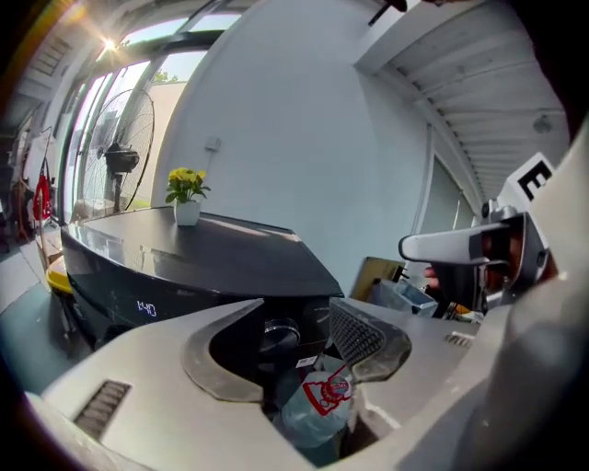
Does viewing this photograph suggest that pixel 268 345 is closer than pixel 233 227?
Yes

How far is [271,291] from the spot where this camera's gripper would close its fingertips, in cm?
7.5

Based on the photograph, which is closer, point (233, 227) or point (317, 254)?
point (233, 227)

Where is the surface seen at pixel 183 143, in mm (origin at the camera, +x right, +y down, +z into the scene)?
(-729, -577, 646)

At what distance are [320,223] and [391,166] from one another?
85.5 cm

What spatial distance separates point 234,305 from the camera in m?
0.078

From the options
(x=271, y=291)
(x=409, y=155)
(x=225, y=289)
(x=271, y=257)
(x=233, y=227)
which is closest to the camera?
(x=225, y=289)

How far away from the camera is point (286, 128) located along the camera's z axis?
0.781 meters

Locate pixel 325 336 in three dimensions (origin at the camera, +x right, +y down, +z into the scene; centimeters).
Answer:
(4.8, 17.8, 20.5)

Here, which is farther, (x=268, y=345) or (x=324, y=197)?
(x=324, y=197)

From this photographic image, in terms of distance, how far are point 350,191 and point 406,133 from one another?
0.972m

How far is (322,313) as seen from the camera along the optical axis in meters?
0.189

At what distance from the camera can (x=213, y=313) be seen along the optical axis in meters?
0.065

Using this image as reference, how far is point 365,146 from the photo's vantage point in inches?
36.68

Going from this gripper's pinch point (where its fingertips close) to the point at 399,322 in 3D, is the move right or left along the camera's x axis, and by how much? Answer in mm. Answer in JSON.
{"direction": "right", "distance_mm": 35}

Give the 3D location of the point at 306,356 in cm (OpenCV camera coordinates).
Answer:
(1.6, 22.3, 20.2)

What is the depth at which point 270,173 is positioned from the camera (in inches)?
32.88

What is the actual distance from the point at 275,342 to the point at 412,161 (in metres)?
1.760

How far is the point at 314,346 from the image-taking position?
0.662 ft

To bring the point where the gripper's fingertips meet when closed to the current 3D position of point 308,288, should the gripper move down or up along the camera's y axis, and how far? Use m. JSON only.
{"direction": "down", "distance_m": 0.028}

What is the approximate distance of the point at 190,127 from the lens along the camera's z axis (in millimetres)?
627

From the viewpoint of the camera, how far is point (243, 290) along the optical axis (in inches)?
6.13

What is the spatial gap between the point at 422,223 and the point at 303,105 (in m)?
1.932

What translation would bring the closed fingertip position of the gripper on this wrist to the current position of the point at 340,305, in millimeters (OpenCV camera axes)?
(21, -5, -26)

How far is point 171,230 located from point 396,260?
5.711 feet

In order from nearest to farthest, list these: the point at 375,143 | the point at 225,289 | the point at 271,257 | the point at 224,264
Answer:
the point at 225,289, the point at 224,264, the point at 271,257, the point at 375,143

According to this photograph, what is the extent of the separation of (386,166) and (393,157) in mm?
130
